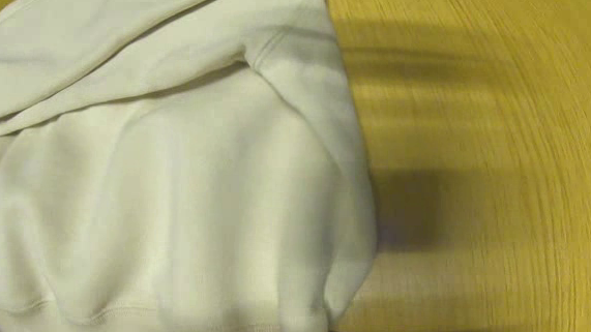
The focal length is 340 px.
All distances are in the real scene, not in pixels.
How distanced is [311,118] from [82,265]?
0.436ft

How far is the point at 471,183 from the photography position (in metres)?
0.136

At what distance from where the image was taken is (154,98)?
6.14 inches

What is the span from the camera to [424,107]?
0.149 metres

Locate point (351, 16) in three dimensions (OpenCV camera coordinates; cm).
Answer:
(3.1, -9.9, 17.1)

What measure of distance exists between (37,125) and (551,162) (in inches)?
11.90

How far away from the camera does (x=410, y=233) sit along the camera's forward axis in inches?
5.27

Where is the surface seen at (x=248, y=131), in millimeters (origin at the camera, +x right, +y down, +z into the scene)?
(-20, -17, 144)

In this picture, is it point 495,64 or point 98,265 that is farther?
point 495,64

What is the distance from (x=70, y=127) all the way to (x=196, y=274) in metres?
0.123

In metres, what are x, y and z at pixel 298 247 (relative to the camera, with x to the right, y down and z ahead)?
(0.001, 0.036, 0.126)

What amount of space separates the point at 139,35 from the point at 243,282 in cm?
17.1

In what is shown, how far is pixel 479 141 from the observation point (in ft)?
0.461

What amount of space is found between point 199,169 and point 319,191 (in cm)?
5.3

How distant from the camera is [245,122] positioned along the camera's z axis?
0.145 metres

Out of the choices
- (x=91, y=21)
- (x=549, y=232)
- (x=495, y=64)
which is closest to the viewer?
(x=549, y=232)

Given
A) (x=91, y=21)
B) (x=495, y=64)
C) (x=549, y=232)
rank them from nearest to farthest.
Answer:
(x=549, y=232), (x=495, y=64), (x=91, y=21)

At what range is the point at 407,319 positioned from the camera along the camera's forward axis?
12.3 cm

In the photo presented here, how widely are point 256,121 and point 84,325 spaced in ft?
0.487

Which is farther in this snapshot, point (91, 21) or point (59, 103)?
point (91, 21)

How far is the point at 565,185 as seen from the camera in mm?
127

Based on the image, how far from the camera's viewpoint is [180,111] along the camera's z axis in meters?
0.150
